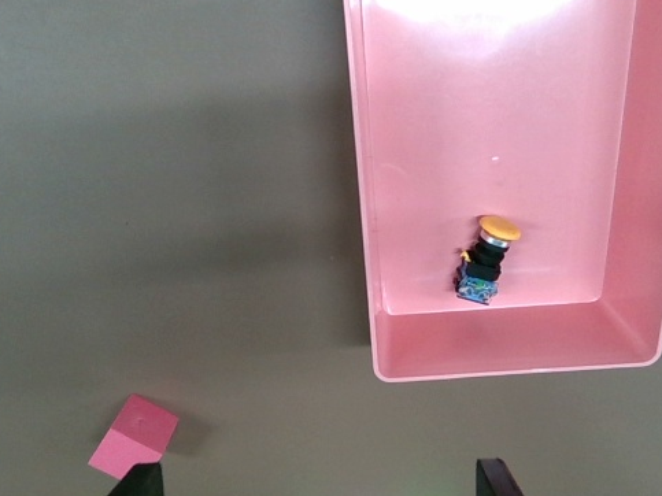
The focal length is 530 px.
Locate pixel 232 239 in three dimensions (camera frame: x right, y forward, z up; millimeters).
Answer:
(-95, 521, 8)

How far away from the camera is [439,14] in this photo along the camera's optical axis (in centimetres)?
43.4

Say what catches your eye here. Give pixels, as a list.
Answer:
- bin (374, 176)

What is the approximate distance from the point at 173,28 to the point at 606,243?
436 mm

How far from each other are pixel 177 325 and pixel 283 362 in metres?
0.12

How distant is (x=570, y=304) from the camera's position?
0.52m

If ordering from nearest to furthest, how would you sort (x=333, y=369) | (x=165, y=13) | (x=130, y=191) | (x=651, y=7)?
(x=651, y=7) → (x=165, y=13) → (x=130, y=191) → (x=333, y=369)

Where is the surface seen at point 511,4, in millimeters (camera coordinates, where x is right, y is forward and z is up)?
(145, 427, 195)

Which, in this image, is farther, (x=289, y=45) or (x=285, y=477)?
(x=285, y=477)

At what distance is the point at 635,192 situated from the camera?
446 millimetres

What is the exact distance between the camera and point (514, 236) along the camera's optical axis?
470 mm

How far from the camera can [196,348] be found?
0.57m

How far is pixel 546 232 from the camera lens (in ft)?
1.63

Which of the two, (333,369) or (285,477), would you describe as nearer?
(333,369)

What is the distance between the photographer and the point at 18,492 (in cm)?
67.1

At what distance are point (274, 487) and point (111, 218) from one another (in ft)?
1.22

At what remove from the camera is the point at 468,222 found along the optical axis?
0.50 metres

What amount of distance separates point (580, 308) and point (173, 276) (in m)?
0.41
